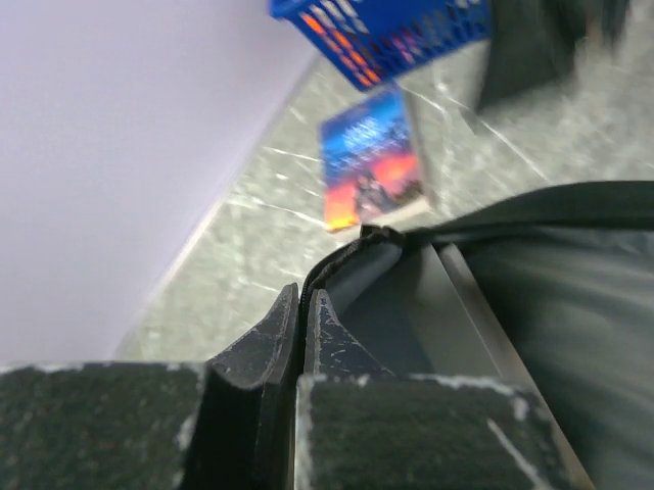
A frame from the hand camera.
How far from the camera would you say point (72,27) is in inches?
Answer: 20.5
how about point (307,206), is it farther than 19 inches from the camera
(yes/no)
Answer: Yes.
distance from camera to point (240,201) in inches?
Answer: 28.8
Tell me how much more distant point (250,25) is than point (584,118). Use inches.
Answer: 8.7
